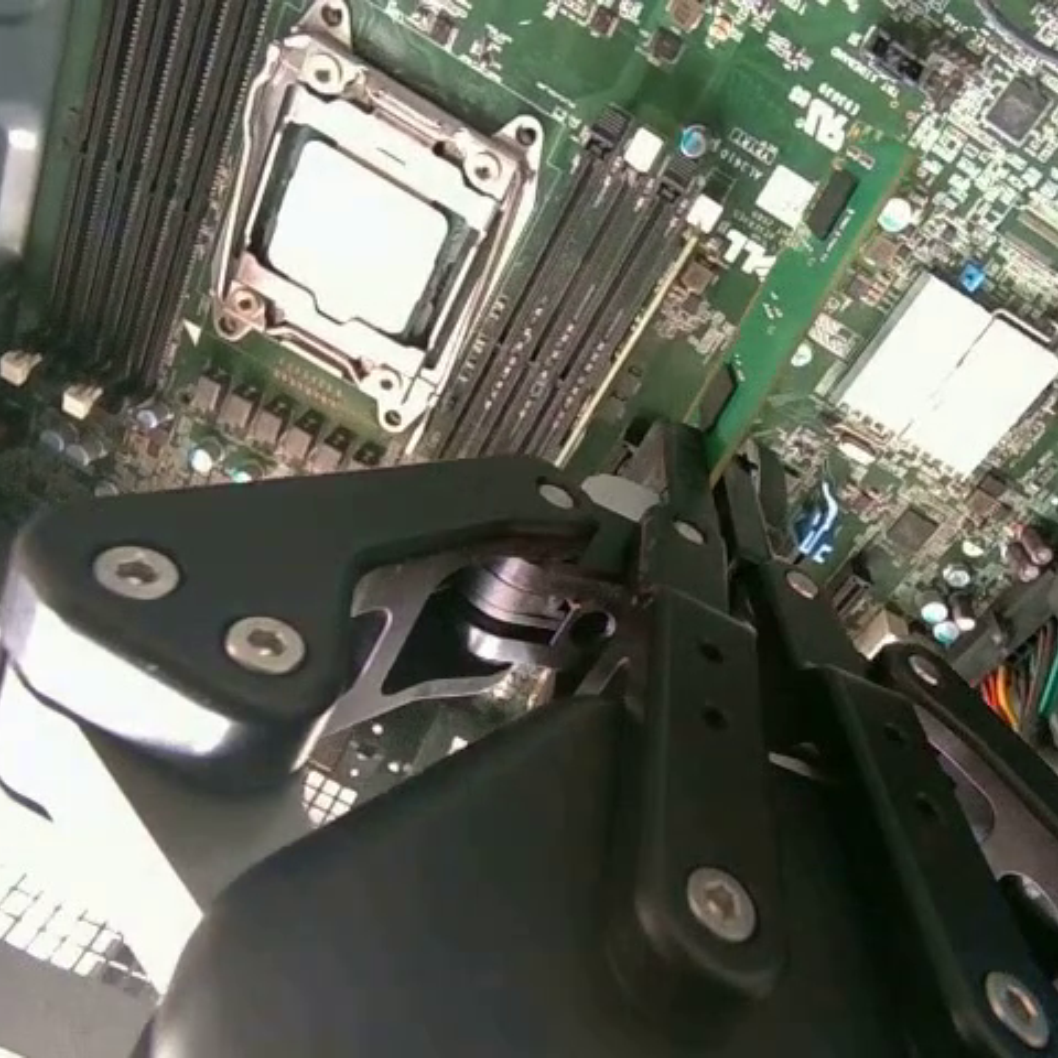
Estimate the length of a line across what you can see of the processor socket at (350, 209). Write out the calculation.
True size ~ 7.7 cm
Edges: (242, 151), (497, 288)
Apparent size = sqrt((497 - 242)**2 + (288 - 151)**2) = 289 px
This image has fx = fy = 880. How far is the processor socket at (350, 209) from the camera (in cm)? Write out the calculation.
Distance from the camera = focal length * true size / apparent size = 880 * 7.7 / 289 = 23.4 cm
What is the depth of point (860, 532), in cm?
27.2
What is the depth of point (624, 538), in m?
0.13
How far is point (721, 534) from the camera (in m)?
0.14
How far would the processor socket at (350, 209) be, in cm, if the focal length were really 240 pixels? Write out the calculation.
Distance from the camera = focal length * true size / apparent size = 240 * 7.7 / 289 = 6.4 cm
